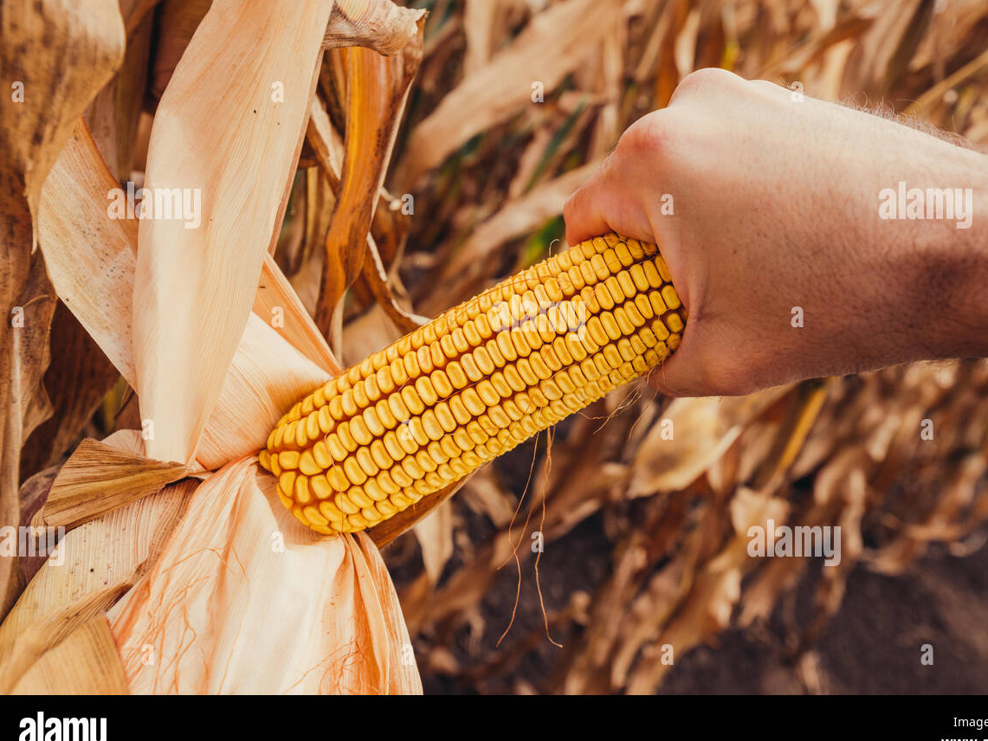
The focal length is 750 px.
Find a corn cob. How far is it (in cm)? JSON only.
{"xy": [475, 383], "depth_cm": 24.2}
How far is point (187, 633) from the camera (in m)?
0.24
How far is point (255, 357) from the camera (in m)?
0.27
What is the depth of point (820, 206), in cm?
21.7
